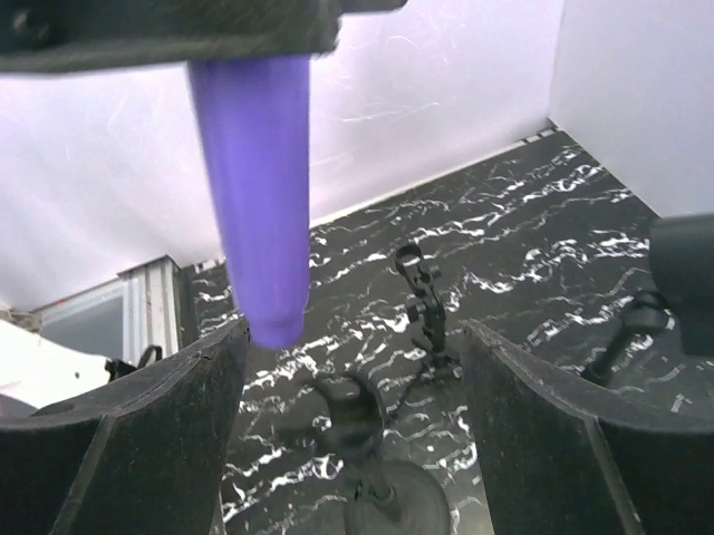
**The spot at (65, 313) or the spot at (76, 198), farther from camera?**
the spot at (65, 313)

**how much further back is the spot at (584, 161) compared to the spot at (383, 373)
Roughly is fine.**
15 cm

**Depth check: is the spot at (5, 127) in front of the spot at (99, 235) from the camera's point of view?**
yes

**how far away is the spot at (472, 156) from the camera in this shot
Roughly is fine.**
80 cm

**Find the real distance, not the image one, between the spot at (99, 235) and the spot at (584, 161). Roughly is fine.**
81 cm

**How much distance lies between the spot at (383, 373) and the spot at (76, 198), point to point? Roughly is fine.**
52 cm

